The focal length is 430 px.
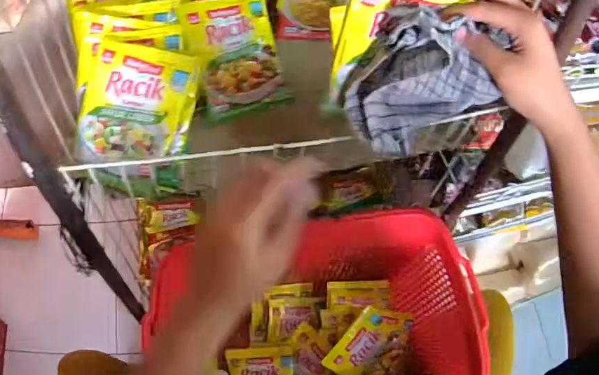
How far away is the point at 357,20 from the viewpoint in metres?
0.303

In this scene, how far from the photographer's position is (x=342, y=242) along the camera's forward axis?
66.6cm

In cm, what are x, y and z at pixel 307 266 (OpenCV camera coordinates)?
(1.4, 12.7, 68.9)

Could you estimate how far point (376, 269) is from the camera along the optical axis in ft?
2.189

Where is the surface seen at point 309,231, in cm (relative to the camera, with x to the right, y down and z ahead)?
(1.7, 6.9, 68.2)

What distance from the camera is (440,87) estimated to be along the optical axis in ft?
1.122

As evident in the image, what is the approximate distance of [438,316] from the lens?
1.922 ft

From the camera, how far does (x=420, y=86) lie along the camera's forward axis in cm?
34.0

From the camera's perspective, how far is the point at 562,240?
0.330m

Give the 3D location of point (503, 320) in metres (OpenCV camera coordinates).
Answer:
(0.335, 0.222, 0.623)

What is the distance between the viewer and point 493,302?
639 millimetres

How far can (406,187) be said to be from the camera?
0.724 m
